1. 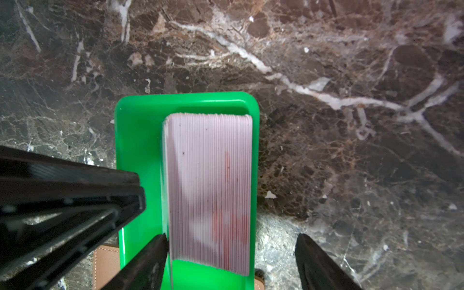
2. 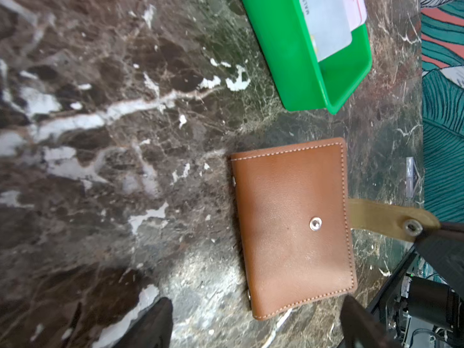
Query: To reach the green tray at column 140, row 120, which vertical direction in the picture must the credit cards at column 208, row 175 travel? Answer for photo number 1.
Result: up
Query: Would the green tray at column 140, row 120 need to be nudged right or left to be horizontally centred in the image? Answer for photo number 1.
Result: right
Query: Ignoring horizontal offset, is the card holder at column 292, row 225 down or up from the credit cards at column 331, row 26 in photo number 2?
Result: down
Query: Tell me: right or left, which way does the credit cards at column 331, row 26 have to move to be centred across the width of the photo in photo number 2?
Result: left
